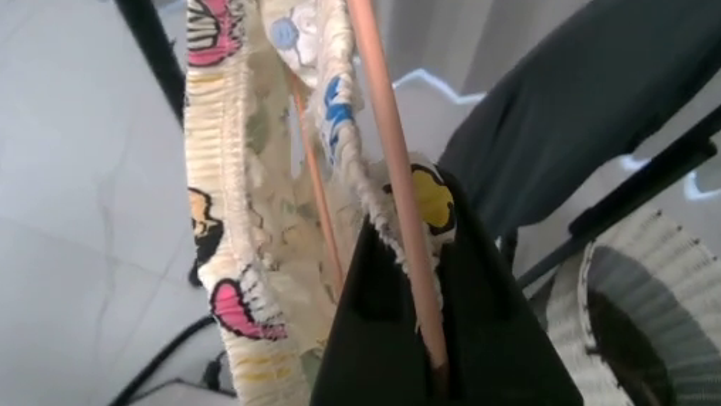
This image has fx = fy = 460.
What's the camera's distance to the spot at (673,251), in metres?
0.84 m.

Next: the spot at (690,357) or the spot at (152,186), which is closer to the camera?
The spot at (690,357).

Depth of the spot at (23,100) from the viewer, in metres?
1.29 m.

